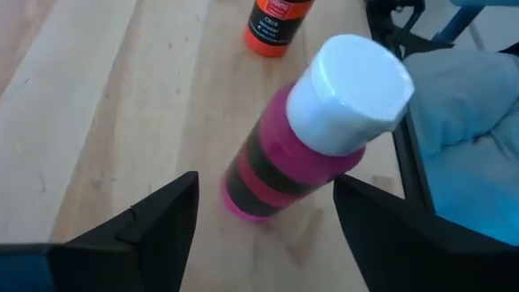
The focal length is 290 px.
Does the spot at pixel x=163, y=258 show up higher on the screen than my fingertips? No.
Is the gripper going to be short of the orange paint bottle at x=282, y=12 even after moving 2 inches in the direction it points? Yes.
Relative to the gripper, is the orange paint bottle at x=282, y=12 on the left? No.
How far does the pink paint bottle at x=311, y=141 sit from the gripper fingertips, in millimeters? 39
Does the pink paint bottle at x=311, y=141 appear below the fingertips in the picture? No.
